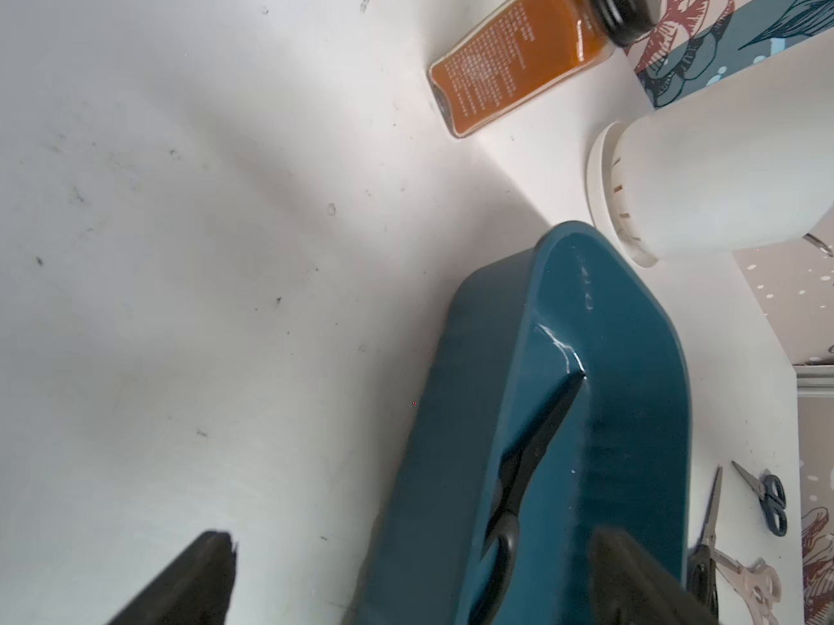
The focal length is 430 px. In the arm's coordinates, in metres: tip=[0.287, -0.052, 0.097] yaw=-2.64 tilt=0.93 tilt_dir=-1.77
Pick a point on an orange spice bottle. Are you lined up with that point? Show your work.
Orange spice bottle: pixel (585, 10)
Where the gripper would land if it went straight down: (261, 483)
Offset right in the image ≈ 0.093 m
Offset up in the image ≈ 0.182 m
Image right, in the arm's axes = (cos(yaw), sin(yaw)) = (cos(-2.64), sin(-2.64)) = (-0.877, -0.481)
Image up, in the arm's axes = (-sin(yaw), cos(yaw)) = (0.481, -0.877)
Move = offset right × image right + offset up × image up = 0.093 × (-0.877, -0.481) + 0.182 × (0.481, -0.877) = (0.006, -0.204) m
New position = tip + move = (0.287, -0.052) + (0.006, -0.204) = (0.293, -0.256) m
Length of the move = √(0.006² + (-0.204)²) = 0.204 m
Lined up (within 0.02 m)? 0.204 ≥ 0.02, so no
